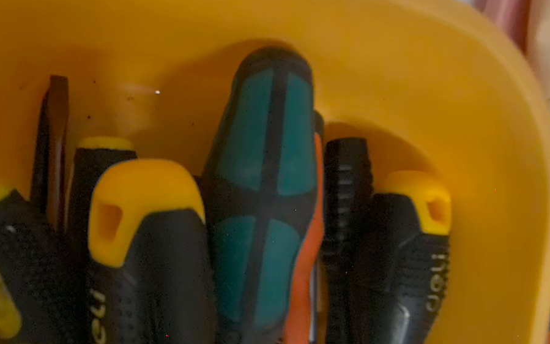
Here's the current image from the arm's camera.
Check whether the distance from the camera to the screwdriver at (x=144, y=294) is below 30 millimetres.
no
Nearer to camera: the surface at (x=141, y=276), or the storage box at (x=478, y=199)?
the surface at (x=141, y=276)
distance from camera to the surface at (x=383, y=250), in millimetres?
137 millimetres
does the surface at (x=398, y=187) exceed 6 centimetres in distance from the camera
yes
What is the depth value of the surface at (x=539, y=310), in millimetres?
124 millimetres
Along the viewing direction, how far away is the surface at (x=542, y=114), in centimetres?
13 centimetres
